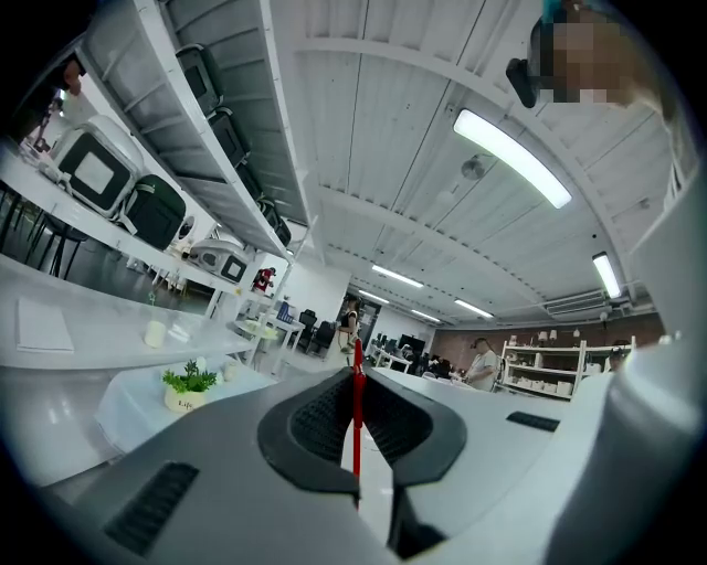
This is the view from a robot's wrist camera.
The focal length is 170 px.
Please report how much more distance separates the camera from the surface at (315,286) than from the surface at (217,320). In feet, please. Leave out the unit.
12.7
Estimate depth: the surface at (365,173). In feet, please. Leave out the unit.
6.7
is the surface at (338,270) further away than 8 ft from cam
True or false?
True
